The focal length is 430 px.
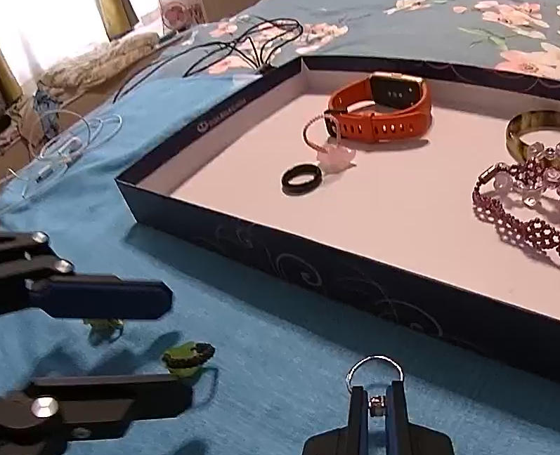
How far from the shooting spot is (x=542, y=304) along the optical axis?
136 millimetres

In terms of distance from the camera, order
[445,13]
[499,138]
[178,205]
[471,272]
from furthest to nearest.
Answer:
1. [445,13]
2. [499,138]
3. [178,205]
4. [471,272]

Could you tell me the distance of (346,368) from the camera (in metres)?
0.143

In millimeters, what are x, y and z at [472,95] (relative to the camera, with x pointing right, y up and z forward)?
(121, 91, 255)

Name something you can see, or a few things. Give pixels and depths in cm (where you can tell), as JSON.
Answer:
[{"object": "dark blue tray", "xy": [441, 320], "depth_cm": 13.1}, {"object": "orange watch", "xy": [381, 113]}, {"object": "black ring", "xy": [298, 177]}, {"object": "small silver ring", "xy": [374, 371]}, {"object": "small pink charm", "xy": [337, 156], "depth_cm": 23.8}, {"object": "blue bedspread", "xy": [265, 341], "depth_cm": 16.3}]

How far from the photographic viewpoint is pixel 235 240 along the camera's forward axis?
18.8 centimetres

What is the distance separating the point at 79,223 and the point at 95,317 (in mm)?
148

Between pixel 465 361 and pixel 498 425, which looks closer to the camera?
pixel 498 425

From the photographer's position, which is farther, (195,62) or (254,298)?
(195,62)

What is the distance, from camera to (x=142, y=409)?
126mm

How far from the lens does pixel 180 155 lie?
0.278m

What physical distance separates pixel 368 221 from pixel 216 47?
0.886m

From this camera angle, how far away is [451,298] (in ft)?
0.394

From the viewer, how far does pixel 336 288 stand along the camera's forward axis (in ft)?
0.526

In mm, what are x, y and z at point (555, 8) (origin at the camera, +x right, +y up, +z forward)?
(497, 458, 641)

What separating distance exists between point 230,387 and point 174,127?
252mm

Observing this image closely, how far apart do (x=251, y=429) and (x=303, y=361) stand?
0.103 ft

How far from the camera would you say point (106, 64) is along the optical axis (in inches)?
78.90
